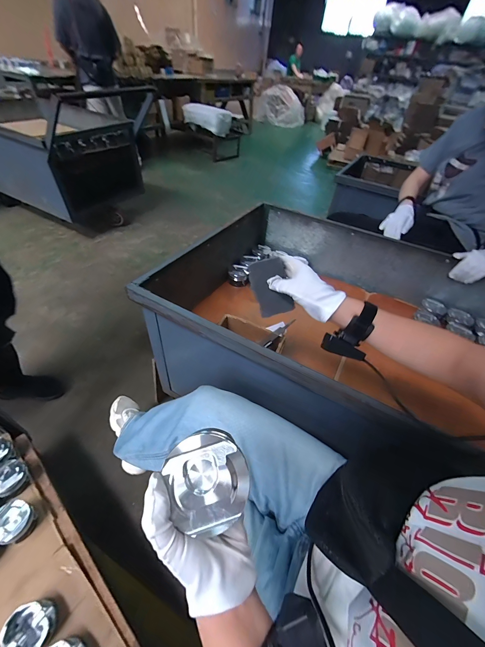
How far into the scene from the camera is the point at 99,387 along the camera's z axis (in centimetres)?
121.3

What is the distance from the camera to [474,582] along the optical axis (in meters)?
0.183

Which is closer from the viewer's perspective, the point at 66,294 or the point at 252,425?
the point at 252,425

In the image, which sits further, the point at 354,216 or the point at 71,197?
the point at 71,197

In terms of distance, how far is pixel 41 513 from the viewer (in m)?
0.687

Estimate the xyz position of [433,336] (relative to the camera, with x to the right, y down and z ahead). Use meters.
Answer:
(0.283, 0.019, 0.386)

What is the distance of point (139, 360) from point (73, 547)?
30.94 inches

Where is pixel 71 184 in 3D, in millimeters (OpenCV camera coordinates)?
(-1111, -903, 1689)

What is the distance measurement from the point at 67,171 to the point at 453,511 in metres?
2.217

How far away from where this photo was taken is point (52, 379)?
1142 mm

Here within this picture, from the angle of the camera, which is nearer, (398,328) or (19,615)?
(398,328)

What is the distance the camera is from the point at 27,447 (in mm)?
814

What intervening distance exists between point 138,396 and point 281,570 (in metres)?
1.064

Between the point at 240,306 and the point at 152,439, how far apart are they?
47.1 cm

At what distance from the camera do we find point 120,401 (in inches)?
34.85

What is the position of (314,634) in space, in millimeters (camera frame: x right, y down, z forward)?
(59, 252, 211)

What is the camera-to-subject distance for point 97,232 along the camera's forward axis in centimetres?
196.3

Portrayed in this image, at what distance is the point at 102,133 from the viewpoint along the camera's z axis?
1.681 meters

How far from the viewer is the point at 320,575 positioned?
1.016 feet

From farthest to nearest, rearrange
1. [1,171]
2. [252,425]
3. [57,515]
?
1. [1,171]
2. [57,515]
3. [252,425]

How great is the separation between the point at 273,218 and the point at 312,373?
78.3 centimetres

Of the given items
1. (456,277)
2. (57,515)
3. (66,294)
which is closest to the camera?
(57,515)

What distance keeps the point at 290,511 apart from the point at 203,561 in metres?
0.243
